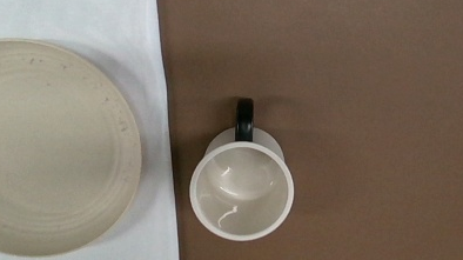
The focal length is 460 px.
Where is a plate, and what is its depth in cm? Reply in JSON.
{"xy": [27, 141], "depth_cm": 46.8}
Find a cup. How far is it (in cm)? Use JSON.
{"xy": [241, 180], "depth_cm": 49.7}
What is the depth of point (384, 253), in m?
0.525
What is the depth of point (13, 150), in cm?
46.9
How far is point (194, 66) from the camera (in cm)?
47.3
